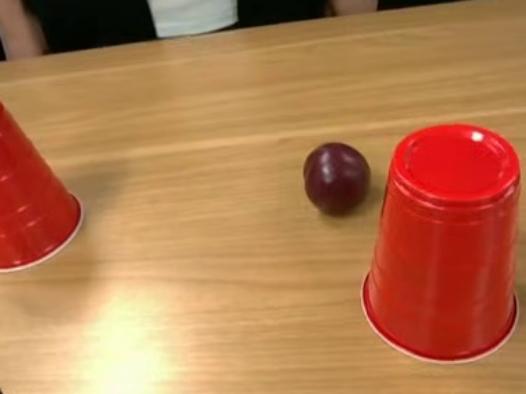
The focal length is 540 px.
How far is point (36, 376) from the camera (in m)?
0.35
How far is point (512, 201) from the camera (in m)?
0.26
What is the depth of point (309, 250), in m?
0.39
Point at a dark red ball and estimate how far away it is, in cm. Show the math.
Position in the image: (335, 168)
Endpoints: (337, 143), (337, 214)
Apparent size = 214 - 143 = 71 px
True size ≈ 5.3 cm
Depth = focal length × true size / apparent size = 540 × 5.3 / 71 = 40.3 cm
